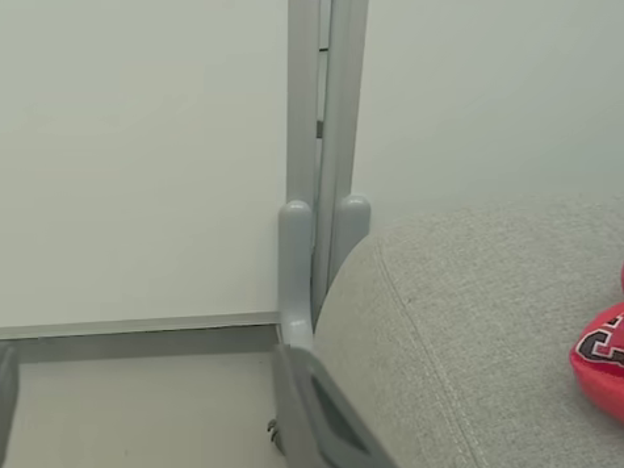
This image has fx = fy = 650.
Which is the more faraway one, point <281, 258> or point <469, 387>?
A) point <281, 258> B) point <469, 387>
A) point <281, 258>
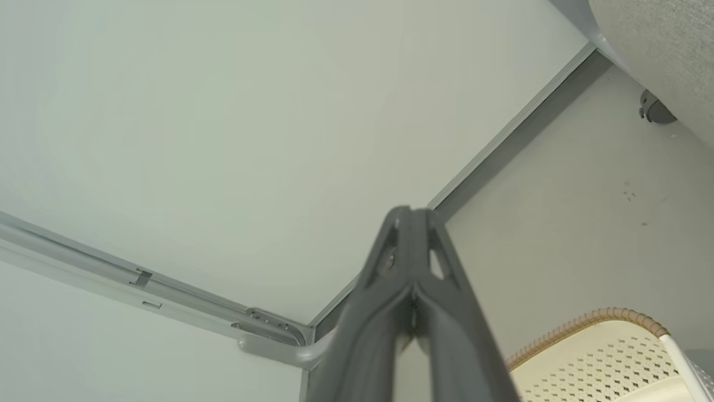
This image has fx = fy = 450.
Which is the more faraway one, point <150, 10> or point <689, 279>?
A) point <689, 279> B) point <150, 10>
B) point <150, 10>
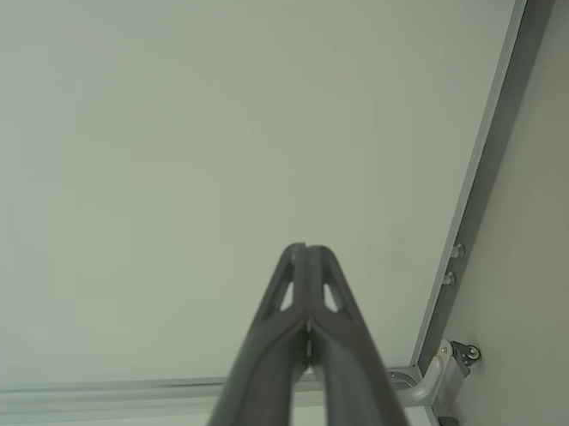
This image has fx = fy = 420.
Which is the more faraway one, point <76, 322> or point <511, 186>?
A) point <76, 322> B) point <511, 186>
A) point <76, 322>
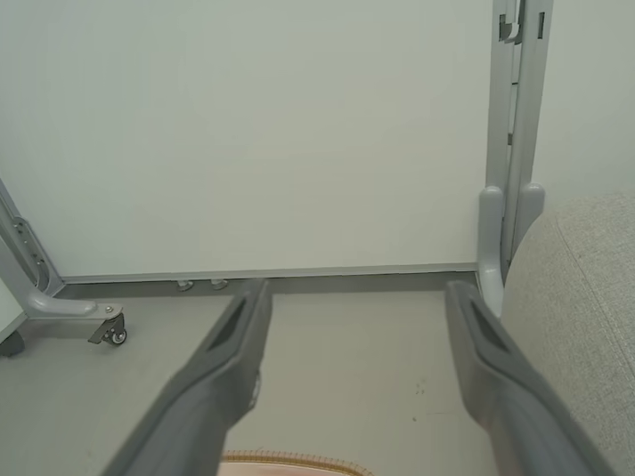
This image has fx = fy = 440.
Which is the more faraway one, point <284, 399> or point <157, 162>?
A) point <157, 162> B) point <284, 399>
A) point <157, 162>
